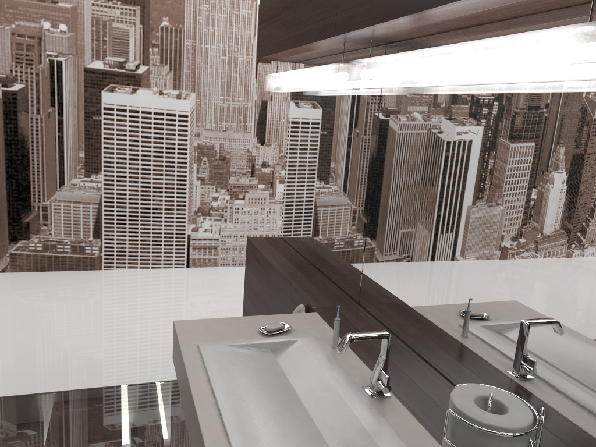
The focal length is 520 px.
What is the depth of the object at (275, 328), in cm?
161.9
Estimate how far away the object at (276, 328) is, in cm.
161.8
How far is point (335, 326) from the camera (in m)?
1.515
